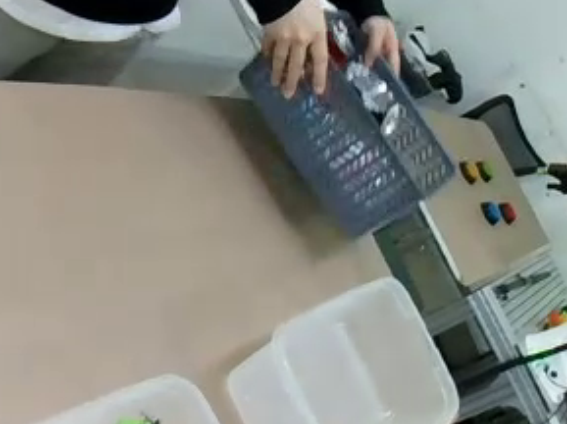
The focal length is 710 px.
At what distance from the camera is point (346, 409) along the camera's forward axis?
2.905ft

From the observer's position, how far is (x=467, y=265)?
1.779 meters

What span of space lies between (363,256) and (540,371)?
988mm

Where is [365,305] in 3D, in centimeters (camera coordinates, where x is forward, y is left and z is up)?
(96.5, -11.3, -12.7)

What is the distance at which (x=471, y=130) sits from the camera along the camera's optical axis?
2.336 m

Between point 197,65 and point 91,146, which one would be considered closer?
point 91,146

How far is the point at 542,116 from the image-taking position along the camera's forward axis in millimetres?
3155

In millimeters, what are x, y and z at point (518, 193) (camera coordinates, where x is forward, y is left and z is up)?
(2419, -829, 74)

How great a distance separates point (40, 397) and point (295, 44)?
526 millimetres

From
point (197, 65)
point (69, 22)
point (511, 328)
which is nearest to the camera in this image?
point (69, 22)

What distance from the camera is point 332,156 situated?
0.934 metres

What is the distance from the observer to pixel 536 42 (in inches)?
123.06

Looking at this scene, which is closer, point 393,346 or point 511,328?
point 393,346

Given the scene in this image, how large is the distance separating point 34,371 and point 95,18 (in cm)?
50.6

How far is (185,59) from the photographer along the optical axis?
8.972ft

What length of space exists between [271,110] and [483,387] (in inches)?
51.60

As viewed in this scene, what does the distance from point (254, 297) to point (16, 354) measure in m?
0.347

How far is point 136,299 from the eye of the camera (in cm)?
70.9

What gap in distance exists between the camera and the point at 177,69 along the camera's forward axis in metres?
2.658

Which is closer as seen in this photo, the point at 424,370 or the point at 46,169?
the point at 46,169

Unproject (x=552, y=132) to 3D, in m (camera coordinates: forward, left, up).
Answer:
(3.131, -1.241, 0.384)

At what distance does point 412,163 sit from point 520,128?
2161 millimetres

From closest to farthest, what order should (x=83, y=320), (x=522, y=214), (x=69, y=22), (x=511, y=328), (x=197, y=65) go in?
(x=83, y=320) < (x=69, y=22) < (x=511, y=328) < (x=522, y=214) < (x=197, y=65)
